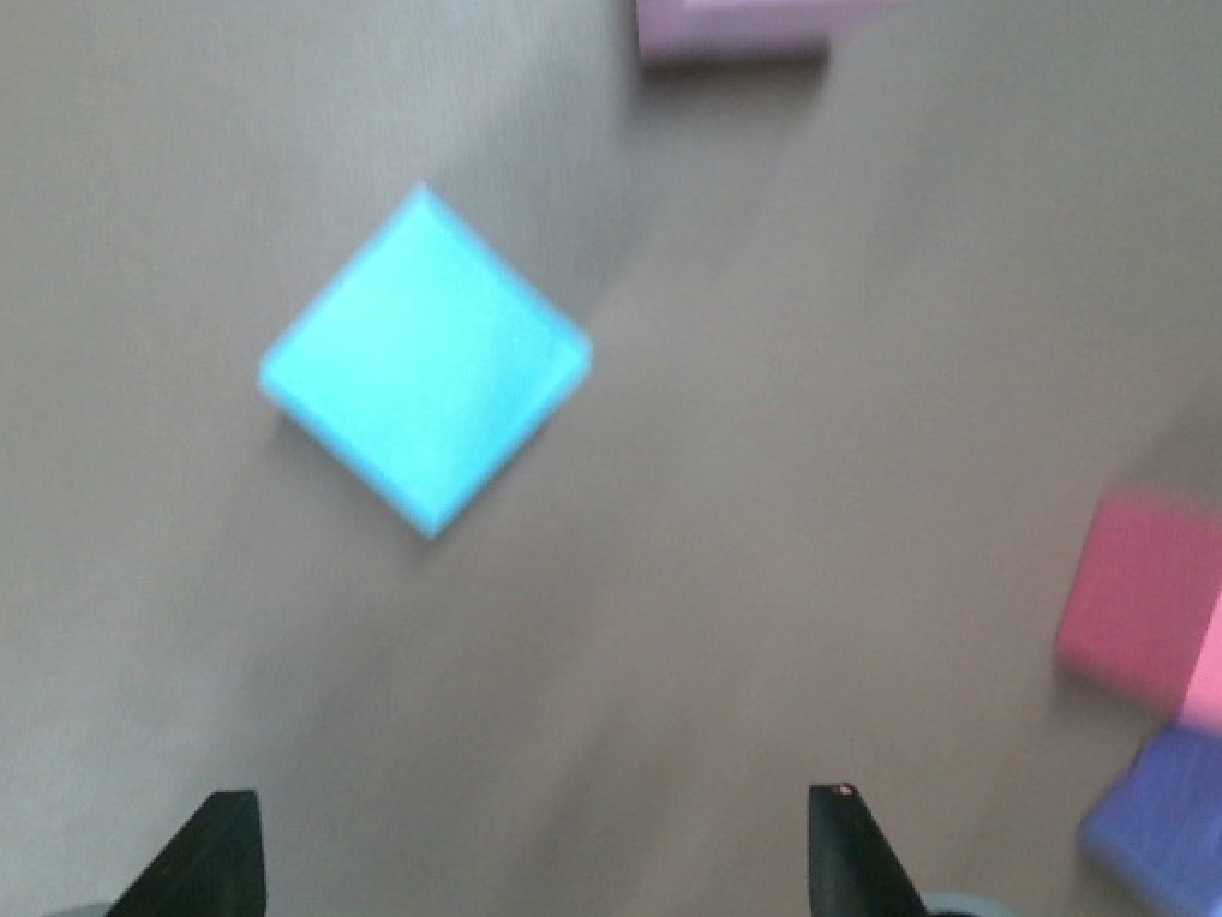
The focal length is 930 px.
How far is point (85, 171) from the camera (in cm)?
26.4
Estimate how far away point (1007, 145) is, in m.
0.303
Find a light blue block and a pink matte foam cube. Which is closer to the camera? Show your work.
Light blue block: at (426, 363), depth ~ 22.7 cm
Pink matte foam cube: at (1213, 615), depth ~ 27.8 cm
Depths: 22.7 < 27.8
Closer to the camera: light blue block
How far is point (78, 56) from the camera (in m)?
0.258
